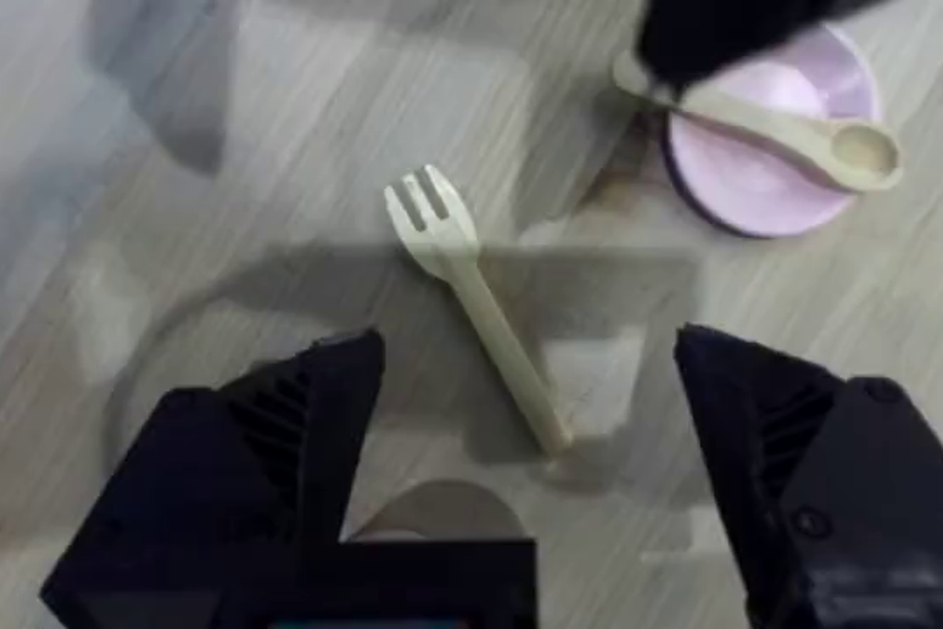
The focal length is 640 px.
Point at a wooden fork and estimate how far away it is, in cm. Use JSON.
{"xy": [435, 228], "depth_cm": 22.2}
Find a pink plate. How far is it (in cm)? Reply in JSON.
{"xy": [811, 79], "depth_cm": 22.9}
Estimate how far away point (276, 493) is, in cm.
13.8
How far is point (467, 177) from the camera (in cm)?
22.4
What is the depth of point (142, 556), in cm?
12.1
